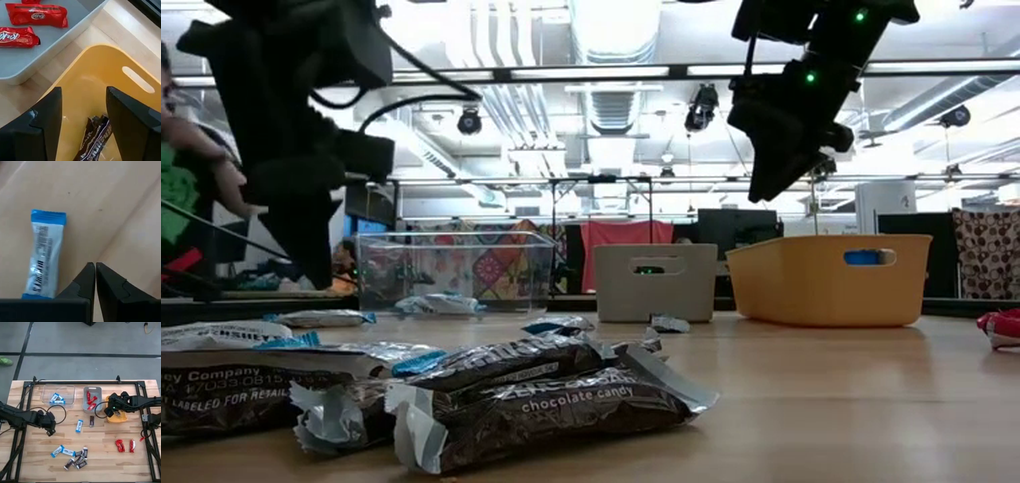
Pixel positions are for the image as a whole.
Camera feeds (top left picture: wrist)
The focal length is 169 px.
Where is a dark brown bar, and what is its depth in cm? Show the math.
Pixel: (95, 138)
Opposite edges: (84, 135), (105, 143)
Size in the image = √((105 − 84)² + (143 − 135)²) = 22 px
Actual size ≈ 2.8 cm
Distance = focal length × actual size / size in the image = 169 × 2.8 / 22 = 21.5 cm
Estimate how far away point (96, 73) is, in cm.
24.3
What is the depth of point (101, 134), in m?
0.208
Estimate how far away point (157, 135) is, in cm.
5.5
